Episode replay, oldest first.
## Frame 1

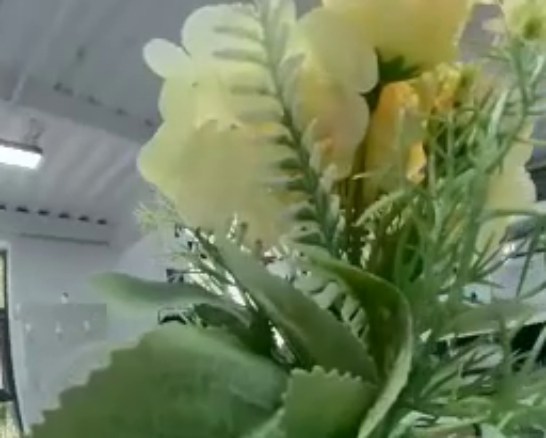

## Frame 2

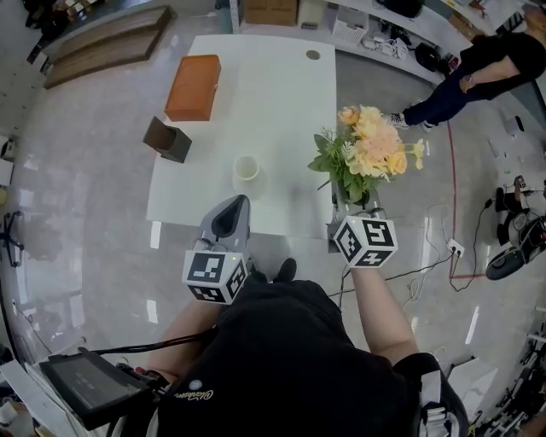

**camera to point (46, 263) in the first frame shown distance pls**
330 cm

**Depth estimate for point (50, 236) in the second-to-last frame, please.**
337 cm

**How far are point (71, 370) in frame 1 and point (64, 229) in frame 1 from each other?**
154 cm

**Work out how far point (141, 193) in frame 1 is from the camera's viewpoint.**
348 cm

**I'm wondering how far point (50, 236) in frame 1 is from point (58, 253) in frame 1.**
21 cm

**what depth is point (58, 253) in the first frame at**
345 cm

